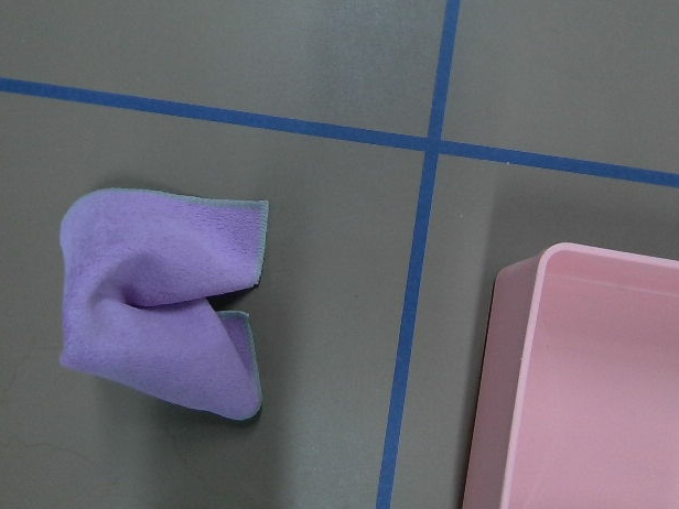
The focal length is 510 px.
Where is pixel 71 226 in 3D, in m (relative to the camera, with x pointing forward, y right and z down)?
(0.319, -0.168, -0.018)

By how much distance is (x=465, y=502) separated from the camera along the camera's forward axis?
1.169 feet

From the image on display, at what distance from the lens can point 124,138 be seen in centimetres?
38.1

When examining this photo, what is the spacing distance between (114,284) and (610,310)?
1.112ft

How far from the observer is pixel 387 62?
38.4 cm

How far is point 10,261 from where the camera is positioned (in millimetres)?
377

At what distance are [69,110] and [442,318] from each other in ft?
1.045

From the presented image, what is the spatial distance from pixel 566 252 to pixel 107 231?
10.33 inches

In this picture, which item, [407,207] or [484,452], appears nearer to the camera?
[484,452]

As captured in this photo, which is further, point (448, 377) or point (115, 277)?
point (448, 377)

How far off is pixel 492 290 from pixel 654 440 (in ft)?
0.522

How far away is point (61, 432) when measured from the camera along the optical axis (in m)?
0.372

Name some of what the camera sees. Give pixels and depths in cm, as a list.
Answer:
- purple cloth (159, 302): 33.3 cm

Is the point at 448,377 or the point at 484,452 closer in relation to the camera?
the point at 484,452

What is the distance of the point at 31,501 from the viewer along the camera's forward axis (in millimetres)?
370

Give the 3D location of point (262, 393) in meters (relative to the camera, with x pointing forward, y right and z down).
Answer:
(0.372, -0.056, 0.102)

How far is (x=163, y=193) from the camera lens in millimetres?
362

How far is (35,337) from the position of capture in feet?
1.228
